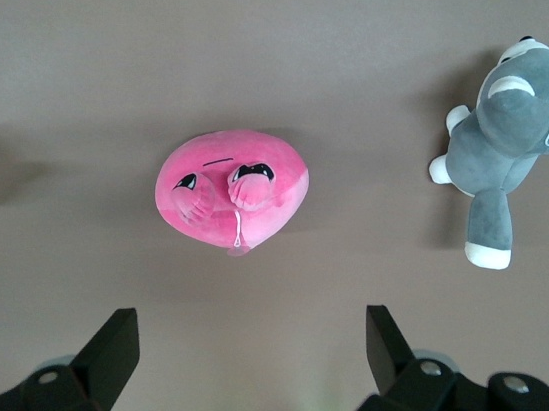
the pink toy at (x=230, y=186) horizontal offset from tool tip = 3 cm to the left
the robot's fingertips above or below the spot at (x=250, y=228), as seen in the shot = below
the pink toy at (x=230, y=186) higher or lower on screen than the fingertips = higher
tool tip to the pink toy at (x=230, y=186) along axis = 22 cm
